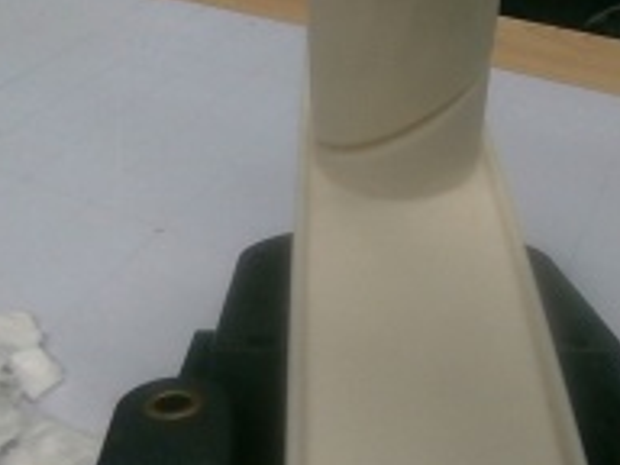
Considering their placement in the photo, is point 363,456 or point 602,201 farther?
point 602,201

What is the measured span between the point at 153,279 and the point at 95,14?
202 mm

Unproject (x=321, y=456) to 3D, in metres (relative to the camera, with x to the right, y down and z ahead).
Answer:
(0.001, 0.022, 0.069)

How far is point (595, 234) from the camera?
220mm

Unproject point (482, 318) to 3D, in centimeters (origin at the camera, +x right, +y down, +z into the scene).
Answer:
(2.1, 1.0, 8.2)

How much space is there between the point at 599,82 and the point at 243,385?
0.985 ft

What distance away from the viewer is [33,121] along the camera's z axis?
0.28 meters

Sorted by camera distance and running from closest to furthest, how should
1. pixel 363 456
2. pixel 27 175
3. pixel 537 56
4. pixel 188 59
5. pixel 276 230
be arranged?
pixel 363 456 < pixel 276 230 < pixel 27 175 < pixel 188 59 < pixel 537 56

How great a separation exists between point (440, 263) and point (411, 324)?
1.1 centimetres

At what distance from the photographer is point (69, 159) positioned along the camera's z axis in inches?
10.25

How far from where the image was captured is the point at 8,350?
18.9 centimetres

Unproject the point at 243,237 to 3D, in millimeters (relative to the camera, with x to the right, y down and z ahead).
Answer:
(-21, 2, 223)

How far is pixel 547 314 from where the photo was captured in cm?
8.6

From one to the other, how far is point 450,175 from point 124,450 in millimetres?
60

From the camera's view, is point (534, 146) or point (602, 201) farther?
point (534, 146)

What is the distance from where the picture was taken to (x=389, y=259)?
9.0 centimetres

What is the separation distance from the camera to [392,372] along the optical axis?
7.6 cm

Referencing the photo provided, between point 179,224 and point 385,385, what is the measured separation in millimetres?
164

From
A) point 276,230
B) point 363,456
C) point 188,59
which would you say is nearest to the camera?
point 363,456

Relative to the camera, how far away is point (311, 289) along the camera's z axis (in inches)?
3.42

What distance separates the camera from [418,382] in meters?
0.07

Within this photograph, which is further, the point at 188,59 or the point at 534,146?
the point at 188,59
